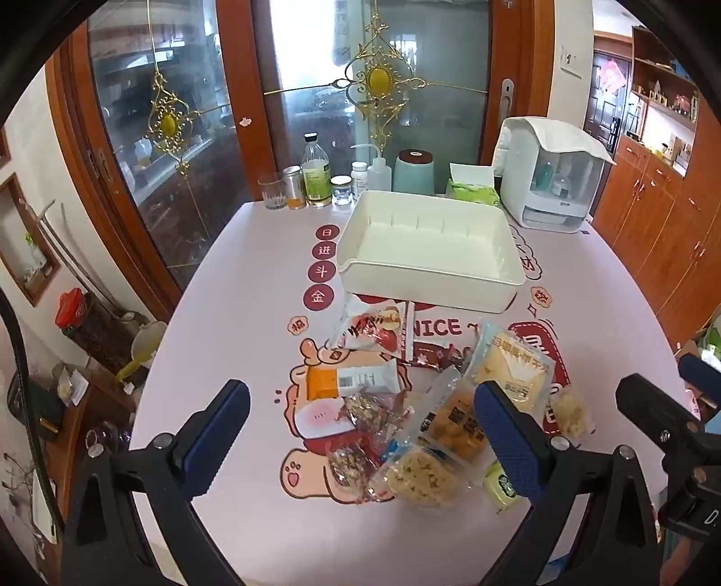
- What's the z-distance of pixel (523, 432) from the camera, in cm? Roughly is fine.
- 7 centimetres.
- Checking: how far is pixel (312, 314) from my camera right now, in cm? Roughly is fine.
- 46 centimetres.
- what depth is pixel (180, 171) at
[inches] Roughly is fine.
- 28 inches.
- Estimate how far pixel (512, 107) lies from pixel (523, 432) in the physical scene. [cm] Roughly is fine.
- 82 centimetres.
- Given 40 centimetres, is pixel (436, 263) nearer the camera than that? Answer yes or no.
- No.
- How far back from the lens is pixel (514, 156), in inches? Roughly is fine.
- 22 inches.
